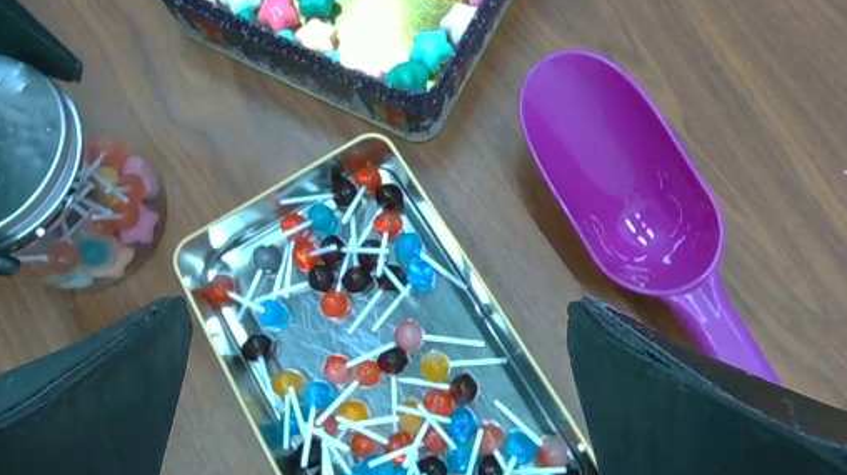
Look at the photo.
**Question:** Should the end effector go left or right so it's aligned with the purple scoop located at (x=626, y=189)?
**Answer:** right

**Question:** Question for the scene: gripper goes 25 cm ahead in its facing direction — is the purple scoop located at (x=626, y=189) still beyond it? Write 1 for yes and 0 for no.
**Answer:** 0

